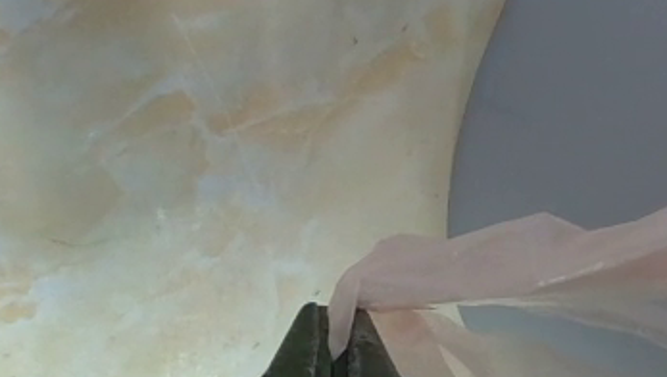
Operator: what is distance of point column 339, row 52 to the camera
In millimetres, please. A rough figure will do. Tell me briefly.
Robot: It's roughly 169 mm from the lens.
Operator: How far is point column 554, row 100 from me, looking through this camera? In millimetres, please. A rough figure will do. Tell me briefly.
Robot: Close to 190 mm.
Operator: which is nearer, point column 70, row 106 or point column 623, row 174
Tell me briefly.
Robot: Point column 70, row 106, it seems.
